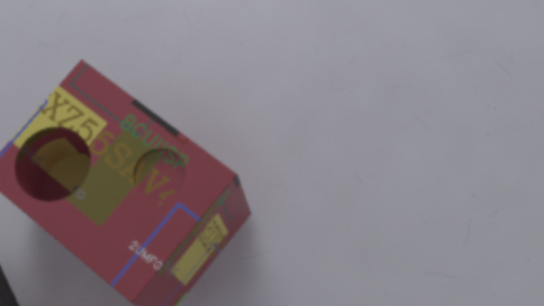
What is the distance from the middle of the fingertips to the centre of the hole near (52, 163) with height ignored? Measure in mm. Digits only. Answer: 147
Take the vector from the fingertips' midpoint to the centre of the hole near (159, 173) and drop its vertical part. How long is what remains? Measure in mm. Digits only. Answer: 110
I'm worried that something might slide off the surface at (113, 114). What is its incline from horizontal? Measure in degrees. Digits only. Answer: 0
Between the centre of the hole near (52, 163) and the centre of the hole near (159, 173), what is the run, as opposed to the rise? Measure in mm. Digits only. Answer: 53
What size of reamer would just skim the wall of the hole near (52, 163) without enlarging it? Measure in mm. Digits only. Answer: 38
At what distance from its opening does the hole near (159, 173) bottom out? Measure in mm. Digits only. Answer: 4
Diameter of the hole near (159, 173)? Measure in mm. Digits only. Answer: 25
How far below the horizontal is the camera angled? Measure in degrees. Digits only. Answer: 71
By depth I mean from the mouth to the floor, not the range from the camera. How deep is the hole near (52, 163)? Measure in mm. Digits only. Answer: 41
